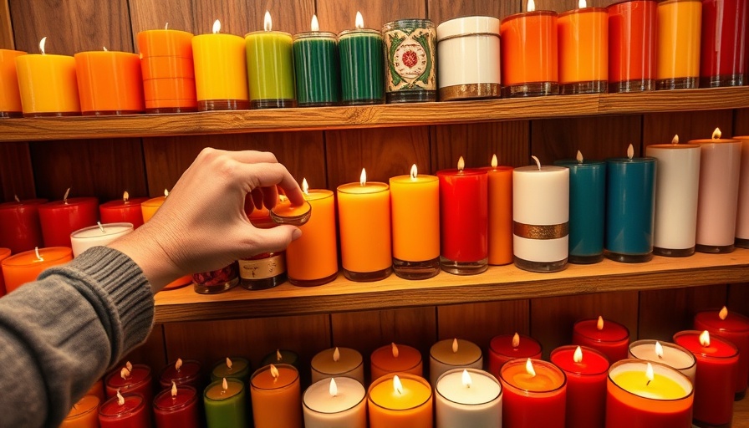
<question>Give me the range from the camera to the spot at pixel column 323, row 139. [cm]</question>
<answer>74.3</answer>
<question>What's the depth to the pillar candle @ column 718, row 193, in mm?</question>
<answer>673</answer>
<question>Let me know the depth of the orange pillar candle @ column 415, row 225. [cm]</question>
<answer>64.3</answer>
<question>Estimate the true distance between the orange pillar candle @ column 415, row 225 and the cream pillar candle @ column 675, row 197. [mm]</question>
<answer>289</answer>
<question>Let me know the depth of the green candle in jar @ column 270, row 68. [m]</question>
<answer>0.626</answer>
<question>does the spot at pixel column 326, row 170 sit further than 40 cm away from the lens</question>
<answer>Yes.</answer>
